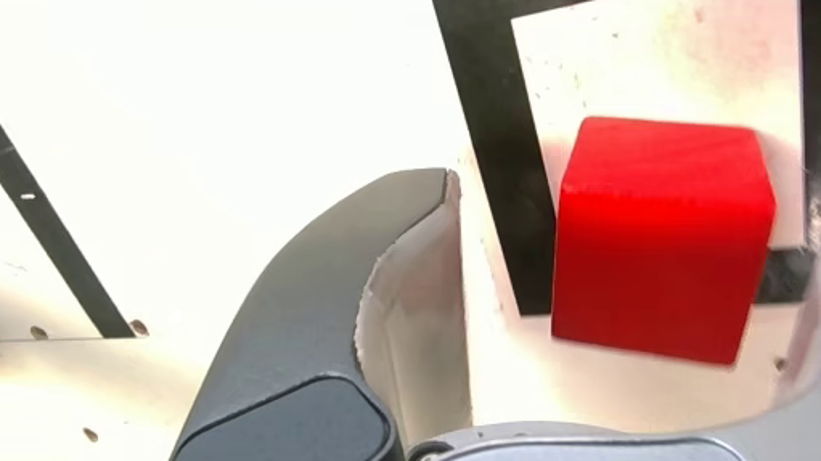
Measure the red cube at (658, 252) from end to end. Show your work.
True size ≈ 5.4 cm
Opposite edges: (642, 351), (681, 122)
Size in pixels = √((681 - 642)² + (351 - 122)²) = 232 px
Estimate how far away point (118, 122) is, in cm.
20.3
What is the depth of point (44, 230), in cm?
24.3
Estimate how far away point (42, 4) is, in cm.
18.8
